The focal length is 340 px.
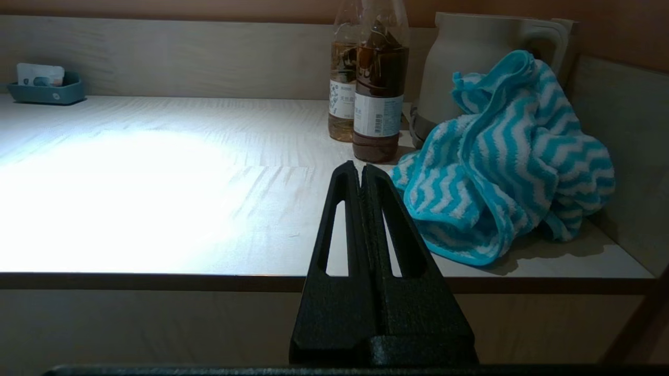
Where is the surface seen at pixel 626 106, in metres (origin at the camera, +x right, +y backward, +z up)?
(0.279, -0.317, 0.080)

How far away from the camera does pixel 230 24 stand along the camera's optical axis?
660mm

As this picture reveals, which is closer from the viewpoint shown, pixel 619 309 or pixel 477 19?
pixel 619 309

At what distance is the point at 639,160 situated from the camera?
11.95 inches

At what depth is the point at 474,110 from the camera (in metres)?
0.388

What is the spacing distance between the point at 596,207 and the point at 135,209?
0.455 m

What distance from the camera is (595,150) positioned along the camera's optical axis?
0.301 m

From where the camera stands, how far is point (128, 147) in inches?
19.62

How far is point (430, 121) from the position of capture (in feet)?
1.568

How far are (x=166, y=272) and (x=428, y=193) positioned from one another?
0.243 metres

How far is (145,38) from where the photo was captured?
2.200ft

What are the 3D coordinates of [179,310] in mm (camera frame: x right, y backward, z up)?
(-138, -296, -107)

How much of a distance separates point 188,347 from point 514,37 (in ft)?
1.608

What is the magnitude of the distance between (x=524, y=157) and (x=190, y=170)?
1.259ft

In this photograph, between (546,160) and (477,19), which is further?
(477,19)

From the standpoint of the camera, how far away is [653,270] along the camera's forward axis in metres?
0.292

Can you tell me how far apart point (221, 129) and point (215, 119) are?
55mm

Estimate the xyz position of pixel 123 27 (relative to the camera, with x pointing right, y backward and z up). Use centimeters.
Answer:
(-42.0, -66.1, 32.3)

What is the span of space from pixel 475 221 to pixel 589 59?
0.236 meters

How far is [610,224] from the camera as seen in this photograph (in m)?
0.335

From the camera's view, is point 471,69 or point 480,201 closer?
point 480,201
